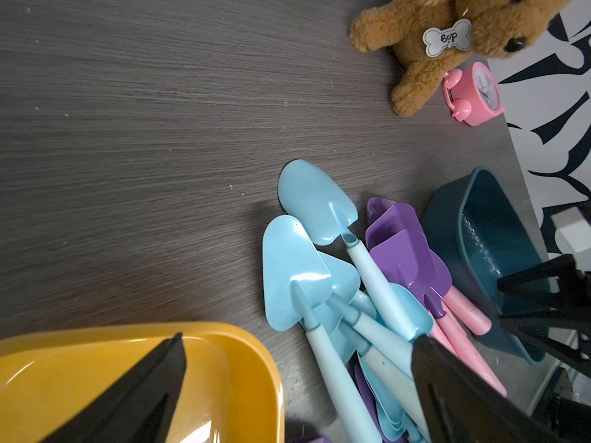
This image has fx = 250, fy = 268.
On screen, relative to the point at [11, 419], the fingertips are higher.
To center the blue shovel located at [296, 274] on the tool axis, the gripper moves 2 mm right and 56 mm down.
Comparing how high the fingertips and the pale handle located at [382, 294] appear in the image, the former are lower.
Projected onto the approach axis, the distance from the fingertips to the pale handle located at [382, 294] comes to 116 mm.
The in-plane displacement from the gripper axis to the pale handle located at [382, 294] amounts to 84 mm right and 83 mm down.
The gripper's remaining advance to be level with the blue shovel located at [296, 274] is 111 mm.
